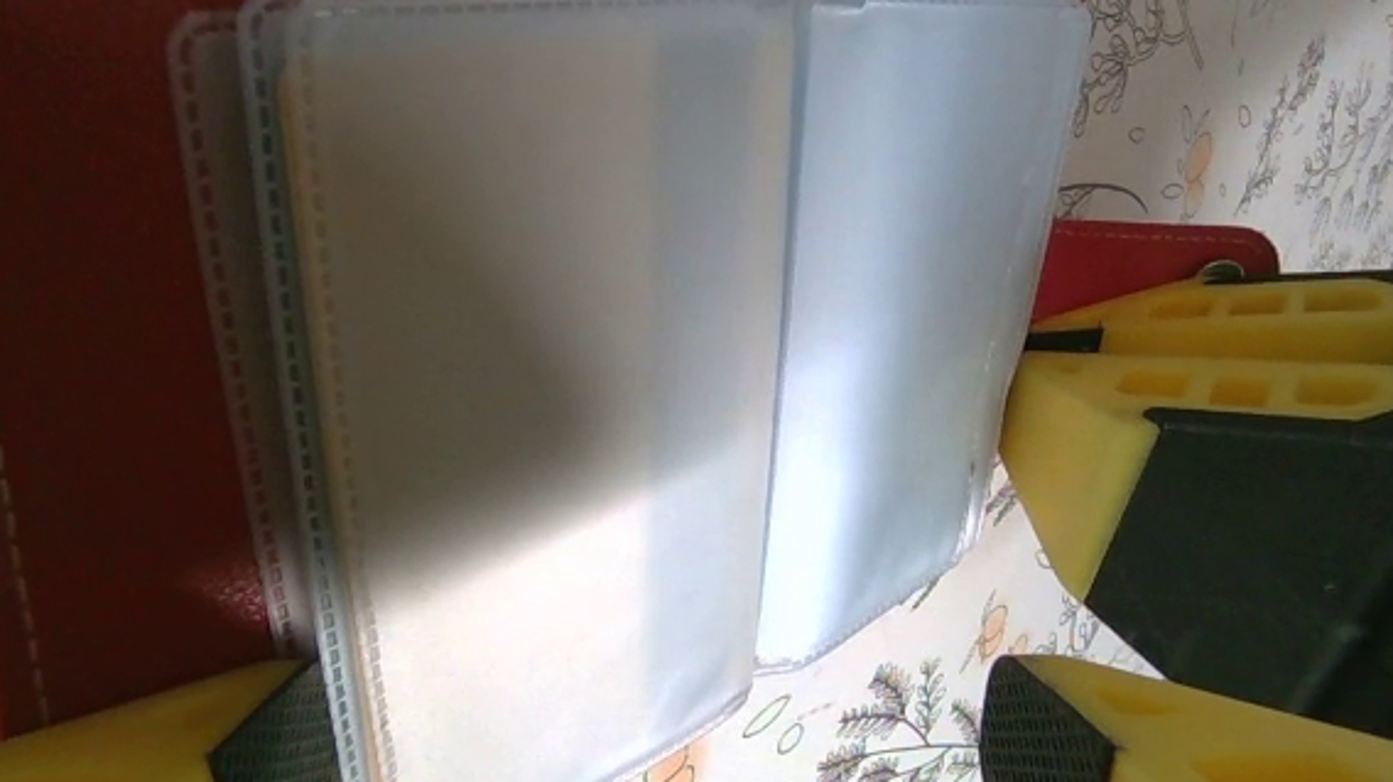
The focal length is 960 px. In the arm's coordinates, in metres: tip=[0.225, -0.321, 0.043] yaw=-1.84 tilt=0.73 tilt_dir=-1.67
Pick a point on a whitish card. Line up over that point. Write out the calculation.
Whitish card: at (535, 425)
Going straight down, the gripper lands at: (560, 626)
Gap right in the picture ≈ -0.003 m
Gap up in the picture ≈ 0.025 m
Picture right, in the arm's axes = (cos(yaw), sin(yaw)) = (cos(-1.84), sin(-1.84)) = (-0.266, -0.964)
Picture up, in the arm's axes = (-sin(yaw), cos(yaw)) = (0.964, -0.266)
Move = gap right * picture right + gap up * picture up = -0.003 * (-0.266, -0.964) + 0.025 * (0.964, -0.266) = (0.025, -0.004) m
New position = tip + move = (0.225, -0.321) + (0.025, -0.004) = (0.250, -0.325) m
Length of the move = sqrt(0.025^2 + (-0.004)^2) = 0.025 m
Lined up to begin with (within 0.02 m)? 0.025 >= 0.02, so no
